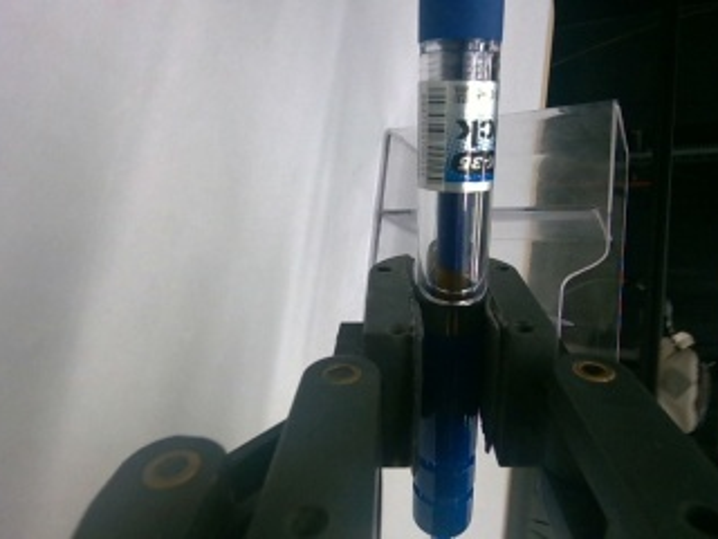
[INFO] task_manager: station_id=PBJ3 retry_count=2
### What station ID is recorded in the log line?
PBJ3

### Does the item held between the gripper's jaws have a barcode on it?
Yes, it does.

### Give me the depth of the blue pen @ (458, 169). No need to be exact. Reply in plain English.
I'd estimate 8 centimeters.

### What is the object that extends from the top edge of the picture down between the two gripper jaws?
A blue pen

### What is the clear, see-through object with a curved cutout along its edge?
A clear plastic holder

